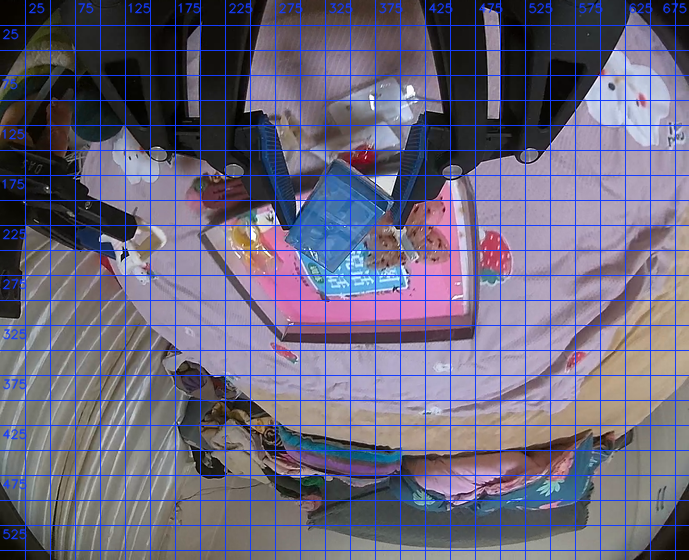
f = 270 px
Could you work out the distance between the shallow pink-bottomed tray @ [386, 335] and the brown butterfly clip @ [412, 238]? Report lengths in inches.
~6.8 inches
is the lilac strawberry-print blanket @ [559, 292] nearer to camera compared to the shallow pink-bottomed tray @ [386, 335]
yes
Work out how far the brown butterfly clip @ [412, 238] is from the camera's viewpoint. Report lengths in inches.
~9.3 inches
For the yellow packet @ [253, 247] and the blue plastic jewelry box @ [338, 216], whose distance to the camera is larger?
the yellow packet
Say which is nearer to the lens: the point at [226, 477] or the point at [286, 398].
the point at [286, 398]
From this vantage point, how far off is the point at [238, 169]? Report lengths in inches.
~2.9 inches
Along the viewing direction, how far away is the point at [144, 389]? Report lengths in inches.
~50.0 inches
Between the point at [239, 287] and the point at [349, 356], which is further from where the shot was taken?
the point at [349, 356]
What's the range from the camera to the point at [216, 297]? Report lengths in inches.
~17.4 inches
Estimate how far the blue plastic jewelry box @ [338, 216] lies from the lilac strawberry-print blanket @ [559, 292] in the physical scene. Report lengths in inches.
~12.0 inches
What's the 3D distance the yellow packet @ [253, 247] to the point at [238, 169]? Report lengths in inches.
~10.1 inches
